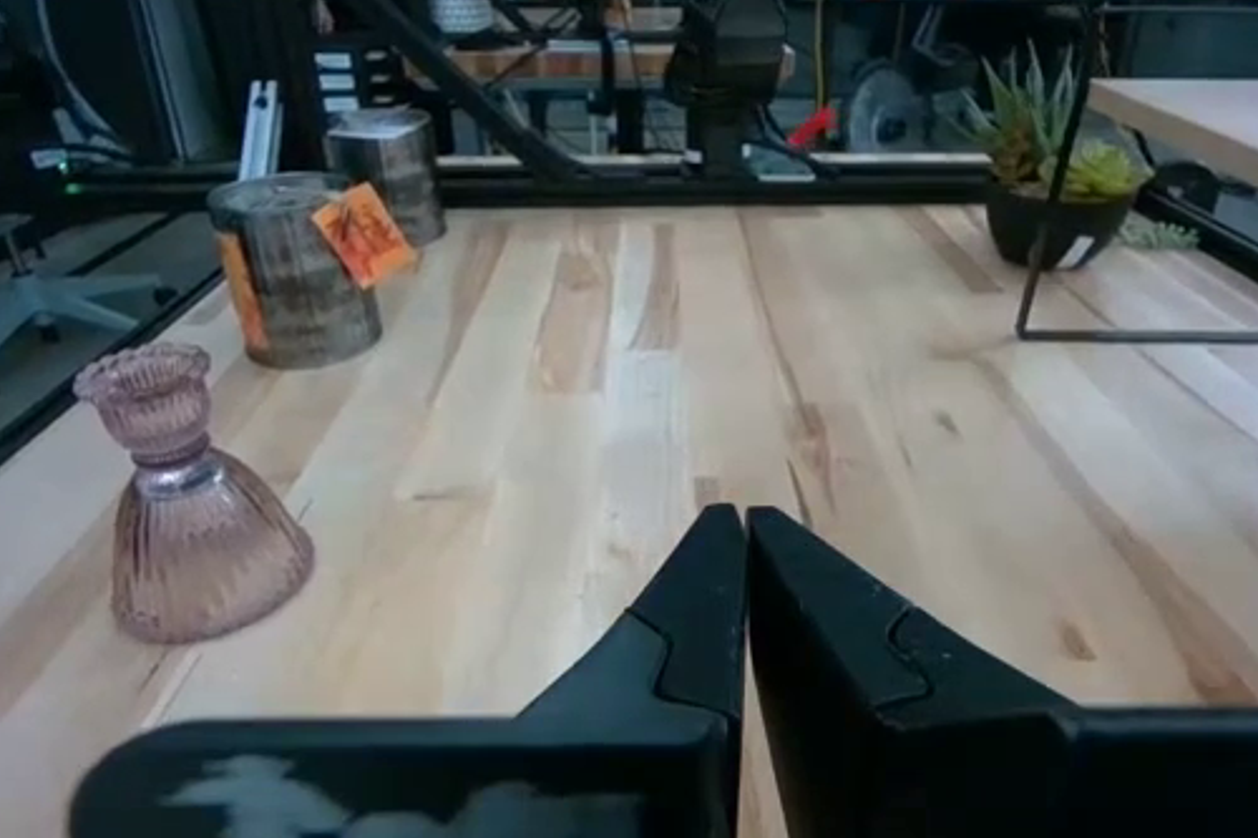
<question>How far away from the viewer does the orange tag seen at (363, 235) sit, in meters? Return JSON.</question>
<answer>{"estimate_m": 0.444}</answer>
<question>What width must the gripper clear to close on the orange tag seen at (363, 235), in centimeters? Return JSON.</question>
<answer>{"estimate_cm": 3.5}</answer>
